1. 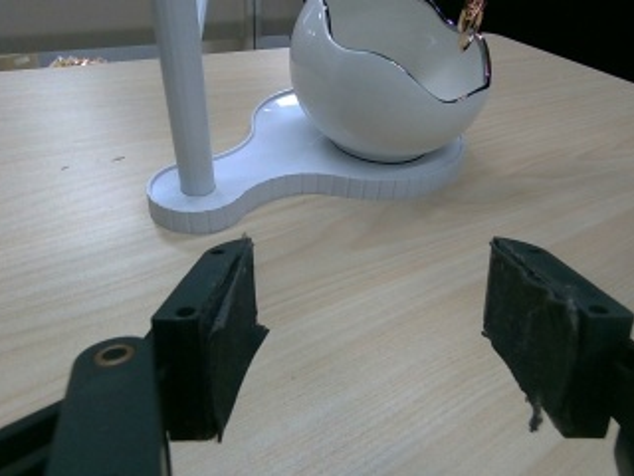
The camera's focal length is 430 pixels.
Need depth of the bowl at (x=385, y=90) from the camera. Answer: It's roughly 238 millimeters from the lens.
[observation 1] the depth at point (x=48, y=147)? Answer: Looks like 311 millimeters.
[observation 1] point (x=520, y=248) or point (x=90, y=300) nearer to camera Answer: The closer one is point (x=520, y=248).
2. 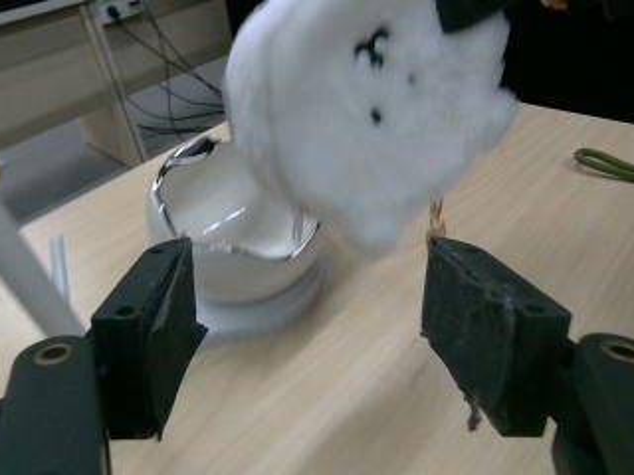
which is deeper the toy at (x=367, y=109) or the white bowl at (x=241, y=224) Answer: The farther one is the white bowl.
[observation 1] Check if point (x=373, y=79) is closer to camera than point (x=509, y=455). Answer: No
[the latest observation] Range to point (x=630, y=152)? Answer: I'd say 477 millimeters.
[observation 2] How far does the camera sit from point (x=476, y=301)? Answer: Estimated at 84 millimeters.
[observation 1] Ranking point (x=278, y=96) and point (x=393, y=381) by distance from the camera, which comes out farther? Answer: Point (x=278, y=96).
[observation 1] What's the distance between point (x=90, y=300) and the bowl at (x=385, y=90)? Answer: They're about 185 millimeters apart.
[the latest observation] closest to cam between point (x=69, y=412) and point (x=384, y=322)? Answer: It's point (x=69, y=412).
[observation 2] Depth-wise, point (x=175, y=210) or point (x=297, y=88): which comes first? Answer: Point (x=297, y=88), it seems.
